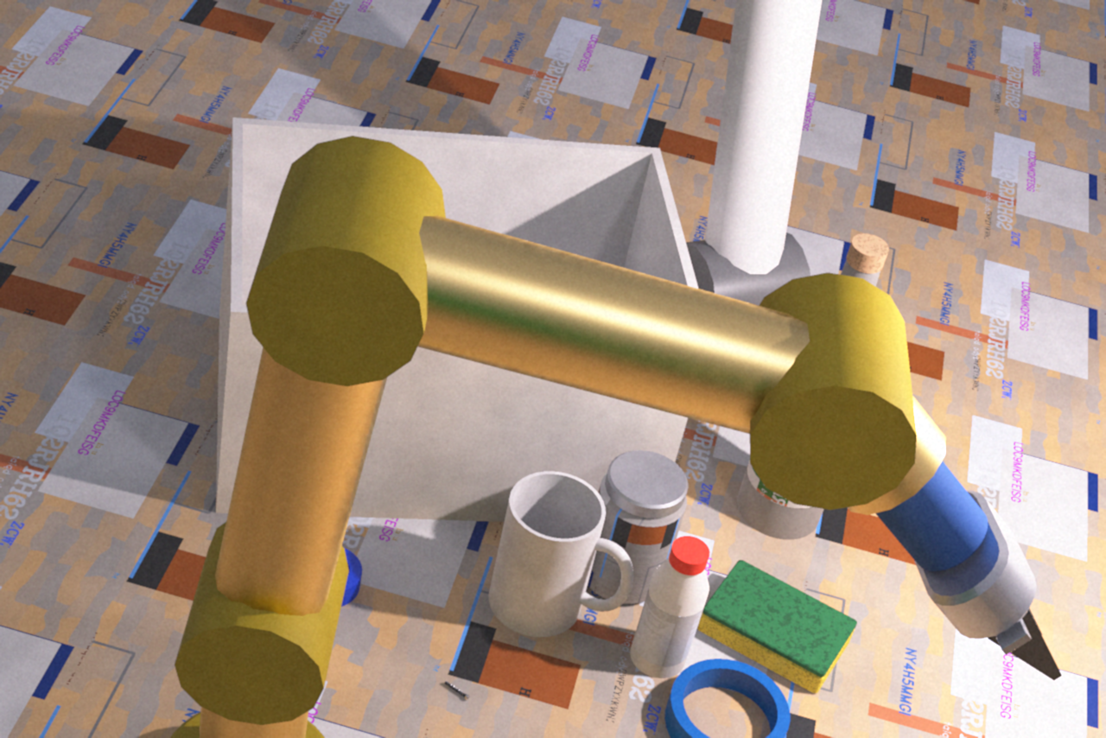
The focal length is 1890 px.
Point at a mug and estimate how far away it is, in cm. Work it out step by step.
Pixel: (549, 566)
Opposite edges: (516, 484), (576, 619)
Apparent size = sqrt((576 - 516)**2 + (619 - 484)**2) = 148 px
Actual size ~ 12.5 cm
Depth = focal length * actual size / apparent size = 1890 * 12.5 / 148 = 159.6 cm
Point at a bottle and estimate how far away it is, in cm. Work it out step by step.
Pixel: (672, 609)
Opposite edges: (645, 598), (700, 615)
Apparent size = sqrt((700 - 645)**2 + (615 - 598)**2) = 58 px
Actual size ~ 4.4 cm
Depth = focal length * actual size / apparent size = 1890 * 4.4 / 58 = 143.4 cm
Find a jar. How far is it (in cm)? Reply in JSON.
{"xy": [638, 518], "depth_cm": 151.4}
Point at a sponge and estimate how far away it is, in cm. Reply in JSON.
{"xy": [777, 626], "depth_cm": 155.4}
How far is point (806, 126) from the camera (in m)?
2.19
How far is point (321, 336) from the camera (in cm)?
102.1
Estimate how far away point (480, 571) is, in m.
1.58
